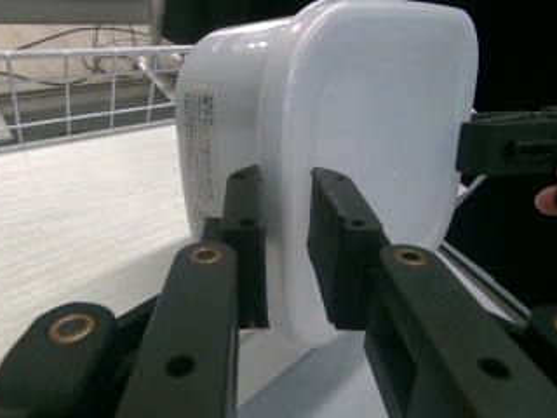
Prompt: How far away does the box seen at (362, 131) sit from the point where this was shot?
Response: ~0.162 meters.

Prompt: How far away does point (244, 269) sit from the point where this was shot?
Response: ~0.086 meters.

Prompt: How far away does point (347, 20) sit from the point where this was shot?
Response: ~0.117 meters.

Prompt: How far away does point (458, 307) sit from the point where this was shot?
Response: ~0.063 meters.

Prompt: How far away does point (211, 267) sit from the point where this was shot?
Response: ~0.072 meters.

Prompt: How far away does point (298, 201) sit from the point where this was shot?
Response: ~0.122 meters.

